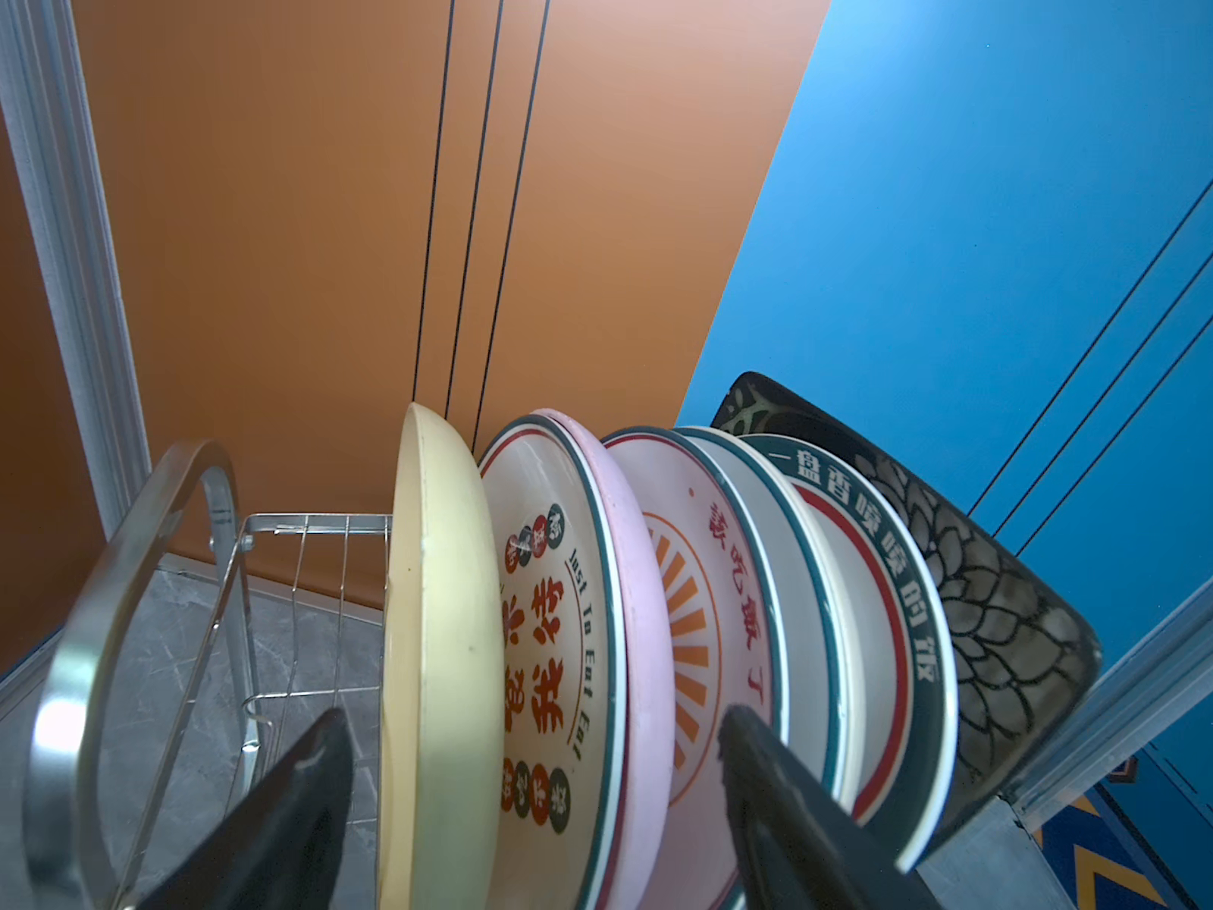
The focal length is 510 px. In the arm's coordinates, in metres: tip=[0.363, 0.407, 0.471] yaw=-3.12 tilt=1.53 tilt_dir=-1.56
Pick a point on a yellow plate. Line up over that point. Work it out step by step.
Yellow plate: pixel (444, 633)
Going straight down, the gripper lands at: (485, 895)
Gap right in the image: about -0.019 m
Gap up in the image: about 0.032 m
Image right, in the arm's axes = (cos(yaw), sin(yaw)) = (cos(-3.12), sin(-3.12)) = (-1.000, -0.022)
Image up, in the arm's axes = (-sin(yaw), cos(yaw)) = (0.022, -1.000)
Move = gap right * image right + gap up * image up = -0.019 * (-1.000, -0.022) + 0.032 * (0.022, -1.000) = (0.020, -0.032) m
Target = tip + move = (0.363, 0.407) + (0.020, -0.032) = (0.383, 0.375) m
Distance to move = sqrt(0.020^2 + (-0.032)^2) = 0.038 m
Lined up already (within 0.02 m)? 0.038 >= 0.02, so no
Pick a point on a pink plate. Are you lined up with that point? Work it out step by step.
Pink plate: pixel (647, 623)
Going straight down, the gripper lands at: (485, 895)
Gap right in the image: about 0.036 m
Gap up in the image: about 0.043 m
Image right, in the arm's axes = (cos(yaw), sin(yaw)) = (cos(-3.12), sin(-3.12)) = (-1.000, -0.022)
Image up, in the arm's axes = (-sin(yaw), cos(yaw)) = (0.022, -1.000)
Move = gap right * image right + gap up * image up = 0.036 * (-1.000, -0.022) + 0.043 * (0.022, -1.000) = (-0.035, -0.044) m
Target = tip + move = (0.363, 0.407) + (-0.035, -0.044) = (0.328, 0.363) m
Distance to move = sqrt((-0.035)^2 + (-0.044)^2) = 0.056 m
Lined up (within 0.02 m)? 0.056 >= 0.02, so no
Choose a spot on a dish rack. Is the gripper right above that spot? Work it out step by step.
Dish rack: pixel (65, 845)
Going straight down, the gripper lands at: (485, 895)
Gap right in the image: about -0.109 m
Gap up in the image: about 0.012 m
Image right, in the arm's axes = (cos(yaw), sin(yaw)) = (cos(-3.12), sin(-3.12)) = (-1.000, -0.022)
Image up, in the arm's axes = (-sin(yaw), cos(yaw)) = (0.022, -1.000)
Move = gap right * image right + gap up * image up = -0.109 * (-1.000, -0.022) + 0.012 * (0.022, -1.000) = (0.109, -0.010) m
Target = tip + move = (0.363, 0.407) + (0.109, -0.010) = (0.472, 0.397) m
Distance to move = sqrt(0.109^2 + (-0.010)^2) = 0.109 m
Lined up (within 0.02 m)? 0.109 >= 0.02, so no
